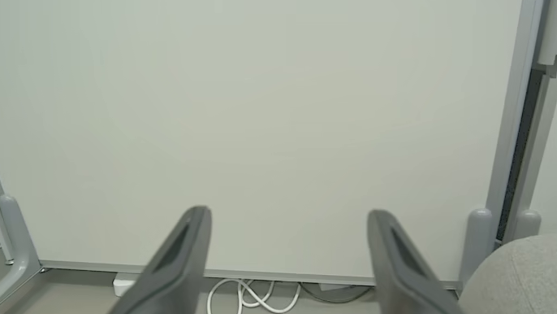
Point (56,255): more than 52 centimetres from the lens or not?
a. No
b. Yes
b
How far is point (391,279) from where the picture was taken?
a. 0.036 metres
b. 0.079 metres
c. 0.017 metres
b
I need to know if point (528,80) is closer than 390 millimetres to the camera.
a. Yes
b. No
b
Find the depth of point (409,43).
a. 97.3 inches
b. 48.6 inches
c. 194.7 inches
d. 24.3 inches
d
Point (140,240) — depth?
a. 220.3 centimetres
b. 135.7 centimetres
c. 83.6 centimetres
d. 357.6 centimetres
c
